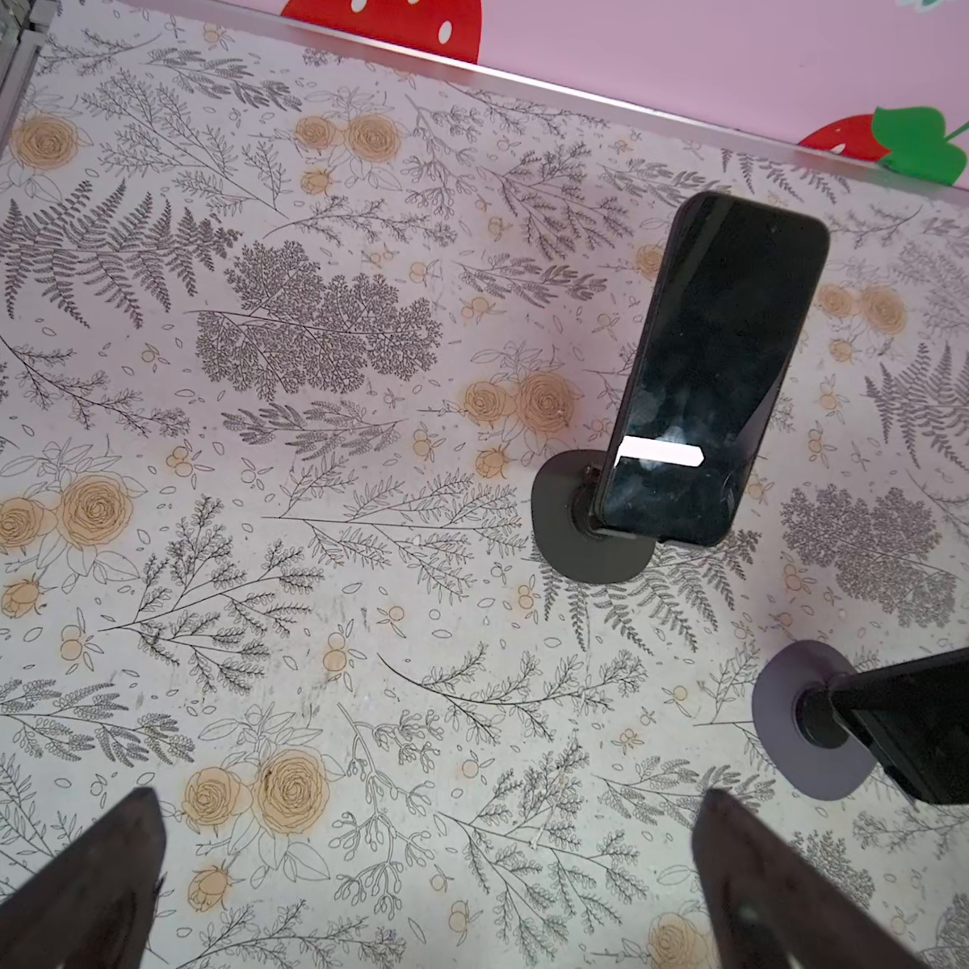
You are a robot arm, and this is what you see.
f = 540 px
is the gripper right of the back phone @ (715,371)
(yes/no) no
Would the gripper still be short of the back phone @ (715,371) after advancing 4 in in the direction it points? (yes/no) yes
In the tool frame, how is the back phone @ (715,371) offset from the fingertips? 5.1 in right, 1.0 in up, 7.3 in forward
